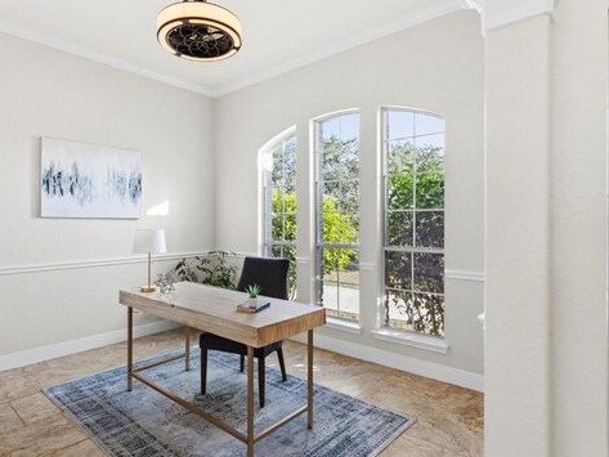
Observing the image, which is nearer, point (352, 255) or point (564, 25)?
point (564, 25)

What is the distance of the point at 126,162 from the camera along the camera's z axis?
404 centimetres

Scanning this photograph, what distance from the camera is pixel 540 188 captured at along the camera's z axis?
1566 millimetres

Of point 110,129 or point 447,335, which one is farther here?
point 110,129

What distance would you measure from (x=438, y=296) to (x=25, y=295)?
3757mm

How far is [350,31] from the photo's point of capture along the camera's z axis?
3591mm

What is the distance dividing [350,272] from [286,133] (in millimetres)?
1754

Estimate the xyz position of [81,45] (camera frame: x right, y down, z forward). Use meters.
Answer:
(-2.23, -1.83, 3.62)

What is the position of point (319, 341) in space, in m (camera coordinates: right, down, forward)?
(0.15, 1.19, 4.01)

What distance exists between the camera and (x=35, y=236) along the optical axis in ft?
11.1

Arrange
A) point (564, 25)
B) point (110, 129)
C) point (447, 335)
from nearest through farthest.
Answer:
point (564, 25) < point (447, 335) < point (110, 129)

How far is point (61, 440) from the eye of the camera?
7.17 ft

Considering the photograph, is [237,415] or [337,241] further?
[337,241]

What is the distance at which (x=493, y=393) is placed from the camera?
165 cm

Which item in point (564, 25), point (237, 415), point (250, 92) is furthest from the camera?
point (250, 92)

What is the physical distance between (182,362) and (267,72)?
3.28m

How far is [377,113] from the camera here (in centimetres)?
363

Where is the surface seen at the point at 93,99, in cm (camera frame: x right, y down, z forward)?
(-221, -135, 379)

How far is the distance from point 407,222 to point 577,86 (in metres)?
2.09

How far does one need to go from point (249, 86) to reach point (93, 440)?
12.9 feet

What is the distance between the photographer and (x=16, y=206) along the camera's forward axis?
3.25 meters

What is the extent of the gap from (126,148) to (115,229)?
2.99 feet

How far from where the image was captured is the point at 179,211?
4.64 metres
